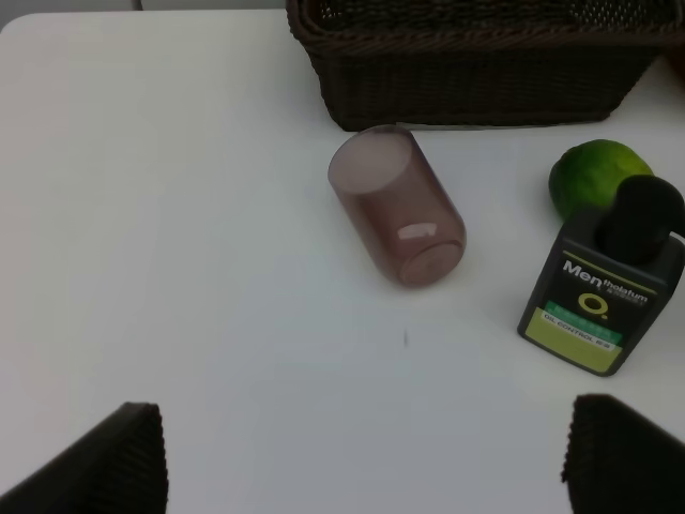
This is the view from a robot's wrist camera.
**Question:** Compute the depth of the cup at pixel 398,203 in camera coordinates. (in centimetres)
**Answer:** about 40.9cm

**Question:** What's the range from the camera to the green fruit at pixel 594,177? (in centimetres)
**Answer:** about 44.0cm

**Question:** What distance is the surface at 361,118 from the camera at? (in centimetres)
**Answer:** about 51.7cm

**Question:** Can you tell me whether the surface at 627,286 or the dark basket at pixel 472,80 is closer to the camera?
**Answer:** the surface at 627,286

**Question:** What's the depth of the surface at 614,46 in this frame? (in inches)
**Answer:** about 18.1in

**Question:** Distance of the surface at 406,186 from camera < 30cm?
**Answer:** no

